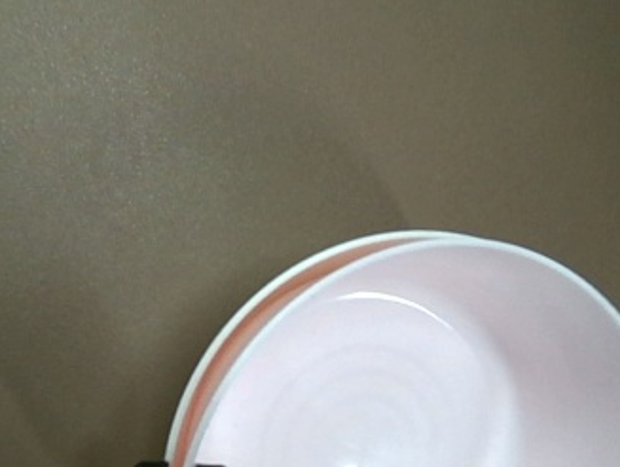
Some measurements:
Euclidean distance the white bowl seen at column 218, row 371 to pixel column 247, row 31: 91 mm
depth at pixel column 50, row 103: 180 mm
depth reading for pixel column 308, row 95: 203 mm
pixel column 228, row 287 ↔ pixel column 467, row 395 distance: 67 mm
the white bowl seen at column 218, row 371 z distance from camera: 164 mm
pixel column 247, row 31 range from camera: 197 mm
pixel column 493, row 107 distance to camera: 222 mm
